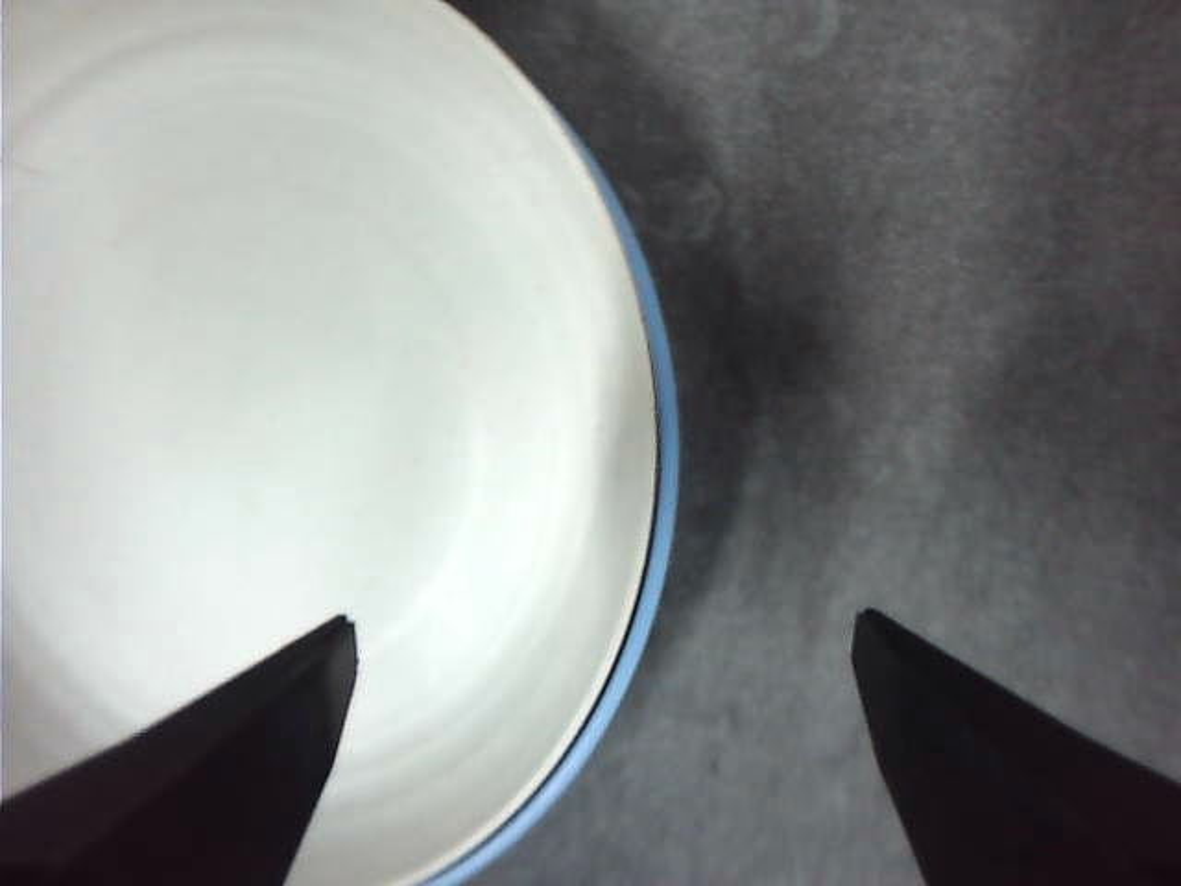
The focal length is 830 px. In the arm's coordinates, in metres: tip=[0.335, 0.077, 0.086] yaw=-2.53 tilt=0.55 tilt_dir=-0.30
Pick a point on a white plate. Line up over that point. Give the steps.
White plate: pixel (314, 370)
Going straight down, the gripper lands at: (699, 595)
Offset right in the image ≈ -0.089 m
Offset up in the image ≈ 0.049 m
Image right, in the arm's axes = (cos(yaw), sin(yaw)) = (cos(-2.53), sin(-2.53)) = (-0.819, -0.574)
Image up, in the arm's axes = (-sin(yaw), cos(yaw)) = (0.574, -0.819)
Move = offset right * image right + offset up * image up = -0.089 * (-0.819, -0.574) + 0.049 * (0.574, -0.819) = (0.101, 0.011) m
New position = tip + move = (0.335, 0.077) + (0.101, 0.011) = (0.436, 0.088) m
Length of the move = sqrt(0.101^2 + 0.011^2) = 0.102 m
Lined up to begin with (within 0.02 m)? 0.102 >= 0.02, so no
